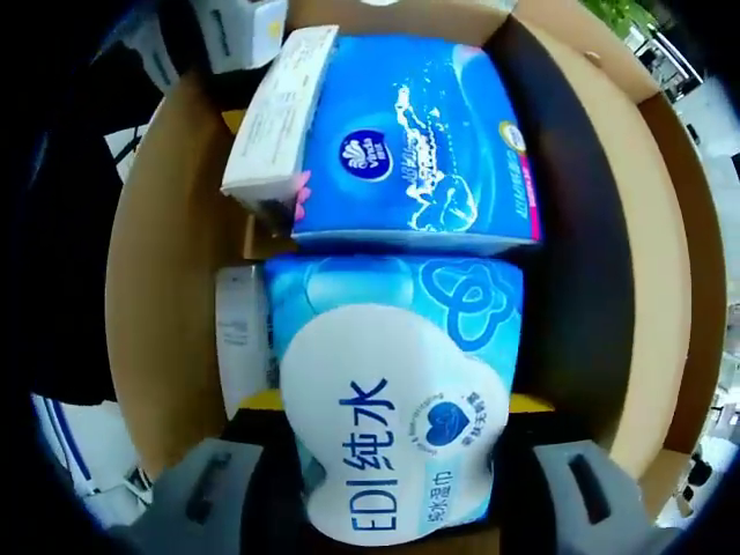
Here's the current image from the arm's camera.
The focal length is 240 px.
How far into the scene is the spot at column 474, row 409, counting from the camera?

Roughly 6.7cm

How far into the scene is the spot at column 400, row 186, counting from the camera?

Roughly 7.4cm

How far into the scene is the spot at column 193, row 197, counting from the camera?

Roughly 7.7cm

